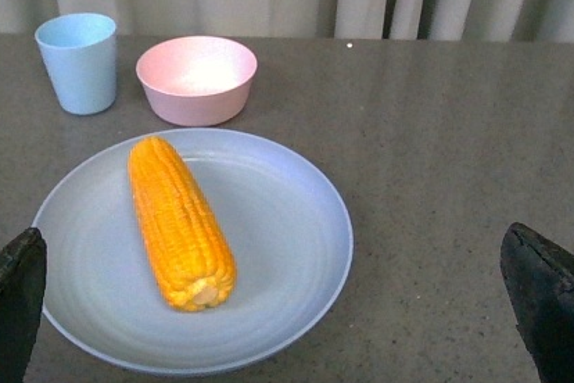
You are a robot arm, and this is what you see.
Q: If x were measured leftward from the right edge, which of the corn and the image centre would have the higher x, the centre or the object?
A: The object.
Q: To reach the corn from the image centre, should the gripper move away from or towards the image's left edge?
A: Towards.
